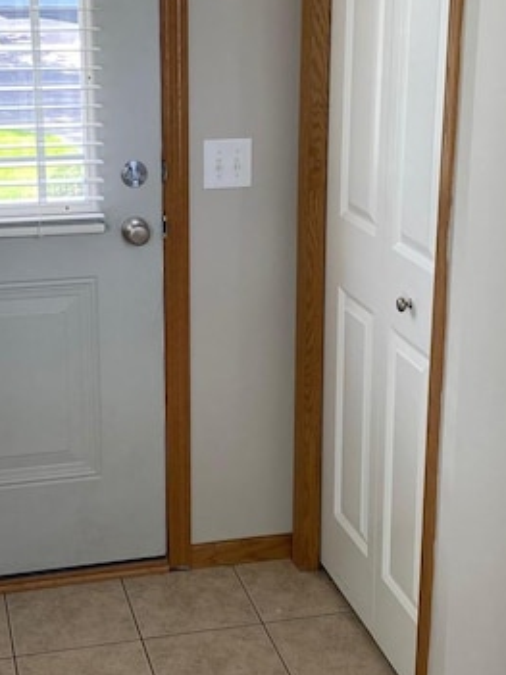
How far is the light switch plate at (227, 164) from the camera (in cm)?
300.0
